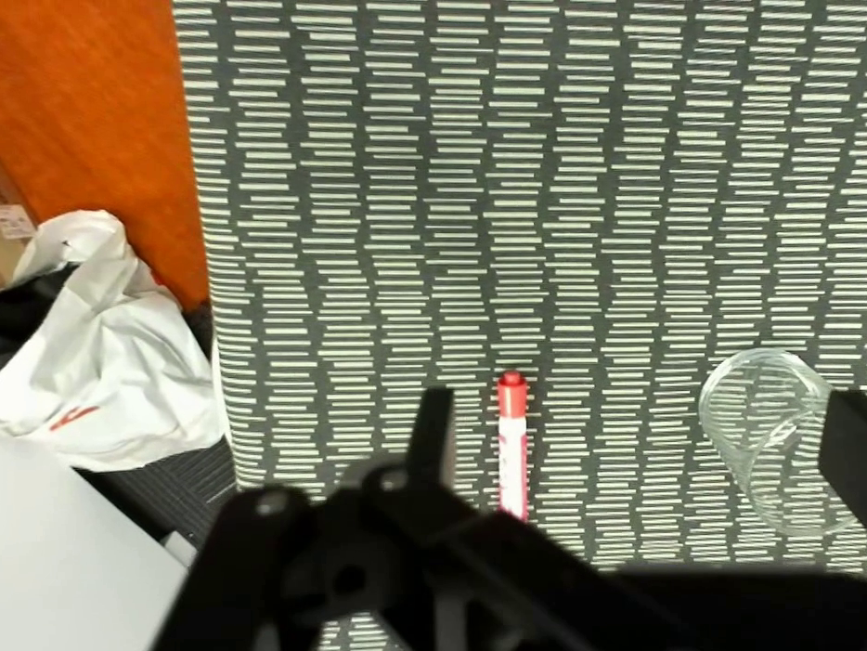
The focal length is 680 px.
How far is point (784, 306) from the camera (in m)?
0.430
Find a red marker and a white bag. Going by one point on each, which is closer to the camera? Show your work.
Red marker: at (513, 386), depth ≈ 42.0 cm
White bag: at (100, 391), depth ≈ 82.5 cm
Depths: 42.0 < 82.5
Closer to the camera: red marker
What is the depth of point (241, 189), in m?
0.379
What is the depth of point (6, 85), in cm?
84.7
